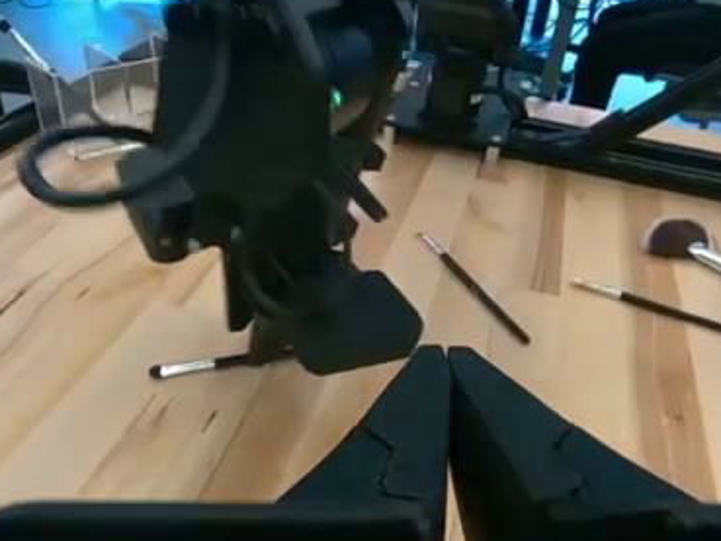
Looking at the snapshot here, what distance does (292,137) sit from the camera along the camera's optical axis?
0.212 metres

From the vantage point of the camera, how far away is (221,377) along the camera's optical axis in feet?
1.224

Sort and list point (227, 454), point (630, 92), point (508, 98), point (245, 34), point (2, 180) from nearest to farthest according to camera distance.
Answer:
point (245, 34) < point (227, 454) < point (2, 180) < point (508, 98) < point (630, 92)

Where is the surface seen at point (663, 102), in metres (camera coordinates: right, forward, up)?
(0.278, 0.563, 0.154)

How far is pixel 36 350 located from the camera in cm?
38.1

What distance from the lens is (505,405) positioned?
8.1 centimetres

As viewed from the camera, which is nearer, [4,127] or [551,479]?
[551,479]

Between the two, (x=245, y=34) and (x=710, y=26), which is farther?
(x=710, y=26)

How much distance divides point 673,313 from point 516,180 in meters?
0.207

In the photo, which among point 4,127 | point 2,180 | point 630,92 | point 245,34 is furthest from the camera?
point 630,92

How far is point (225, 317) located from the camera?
381 mm

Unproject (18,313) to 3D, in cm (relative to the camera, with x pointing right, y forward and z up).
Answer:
(-21.3, 40.5, -2.7)

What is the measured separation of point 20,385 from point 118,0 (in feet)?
13.170

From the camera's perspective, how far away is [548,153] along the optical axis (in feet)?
2.037

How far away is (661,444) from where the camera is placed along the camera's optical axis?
352mm

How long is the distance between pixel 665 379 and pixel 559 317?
79 millimetres

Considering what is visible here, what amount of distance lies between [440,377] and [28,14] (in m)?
4.068

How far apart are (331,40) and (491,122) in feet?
1.507

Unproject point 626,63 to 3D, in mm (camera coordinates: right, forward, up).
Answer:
(857, 1986, 667)

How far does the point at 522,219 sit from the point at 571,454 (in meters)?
0.494

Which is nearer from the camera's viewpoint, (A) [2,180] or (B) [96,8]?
(A) [2,180]

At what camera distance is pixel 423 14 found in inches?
22.30

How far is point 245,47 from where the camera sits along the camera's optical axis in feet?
0.658
